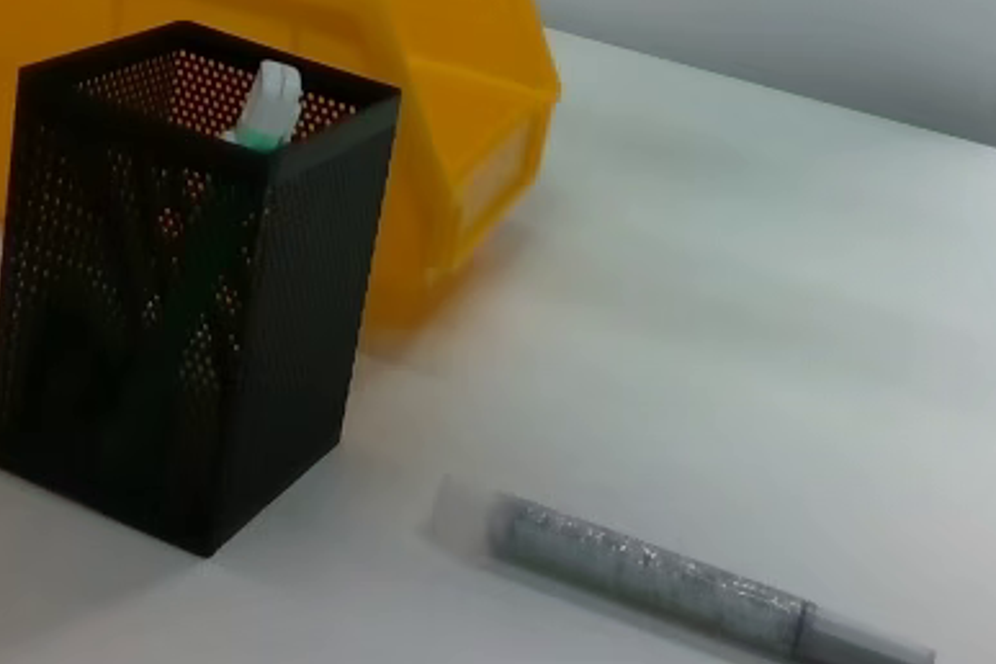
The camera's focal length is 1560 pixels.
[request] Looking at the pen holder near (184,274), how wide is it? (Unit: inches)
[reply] 3.8 inches
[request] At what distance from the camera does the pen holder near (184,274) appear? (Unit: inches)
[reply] 14.6 inches
